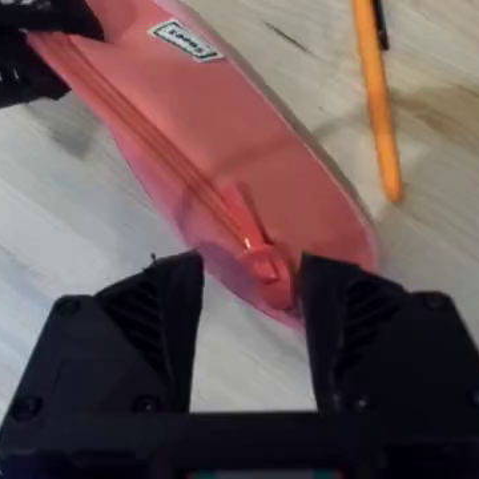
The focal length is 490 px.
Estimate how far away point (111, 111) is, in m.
0.212
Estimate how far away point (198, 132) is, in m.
0.213
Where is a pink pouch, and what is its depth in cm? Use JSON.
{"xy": [237, 181], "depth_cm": 21.0}
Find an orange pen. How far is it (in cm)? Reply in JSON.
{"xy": [370, 40], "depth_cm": 25.8}
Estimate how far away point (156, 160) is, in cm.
21.3
